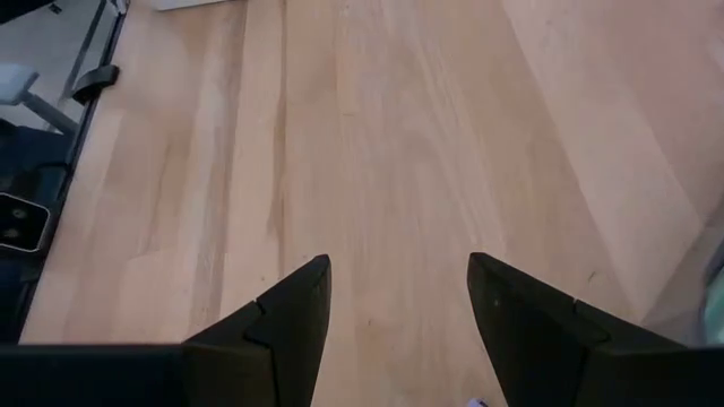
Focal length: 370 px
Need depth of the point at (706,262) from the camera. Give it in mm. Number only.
173

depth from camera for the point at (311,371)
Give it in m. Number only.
0.083

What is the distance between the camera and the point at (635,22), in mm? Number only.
241

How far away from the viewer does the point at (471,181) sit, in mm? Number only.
229

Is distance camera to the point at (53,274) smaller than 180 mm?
no

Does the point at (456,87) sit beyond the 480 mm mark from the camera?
no

